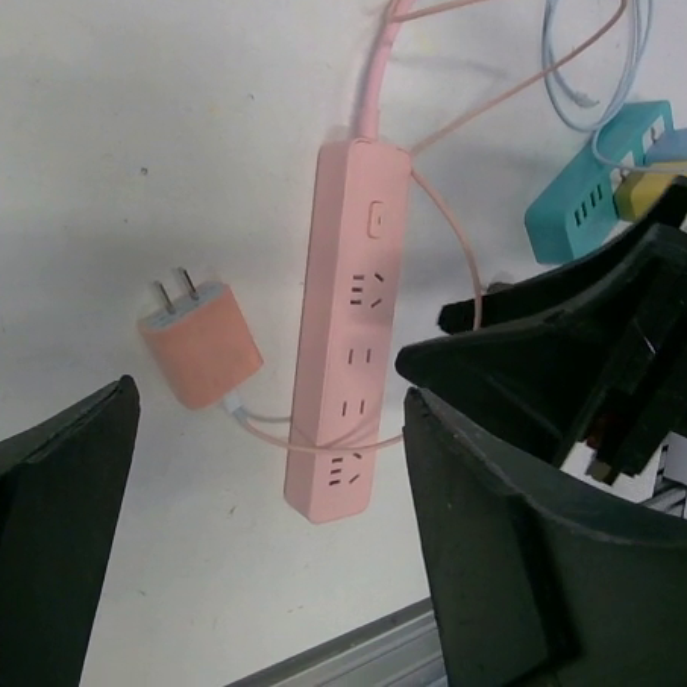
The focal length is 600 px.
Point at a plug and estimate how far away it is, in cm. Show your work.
Location: (202, 357)
Opposite edges: (178, 297), (230, 393)
Size in the image = sqrt((230 - 178)**2 + (393 - 297)**2) = 109 px
True size ~ 5.0 cm
Depth = focal length * true size / size in the image = 600 * 5.0 / 109 = 27.5 cm
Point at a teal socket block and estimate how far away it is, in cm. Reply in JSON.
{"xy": [584, 203], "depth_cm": 40.7}
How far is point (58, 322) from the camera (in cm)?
24.6
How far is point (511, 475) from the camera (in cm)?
9.0
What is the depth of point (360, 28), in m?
0.306
